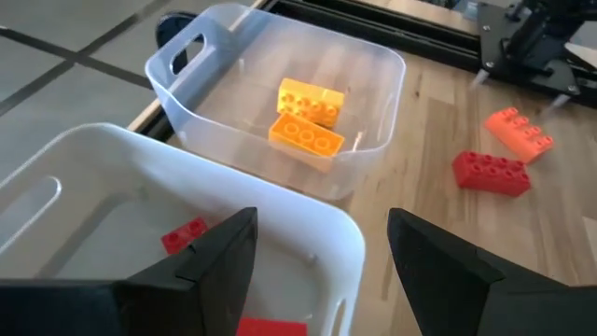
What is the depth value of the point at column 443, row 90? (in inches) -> about 15.2in
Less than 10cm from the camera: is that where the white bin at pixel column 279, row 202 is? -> nope
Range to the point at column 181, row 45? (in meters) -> about 0.258m
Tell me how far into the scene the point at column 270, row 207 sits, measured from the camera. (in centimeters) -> about 19.2cm
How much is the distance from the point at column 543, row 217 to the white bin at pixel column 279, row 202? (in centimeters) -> about 26.6cm
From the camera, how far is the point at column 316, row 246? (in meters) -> about 0.208m
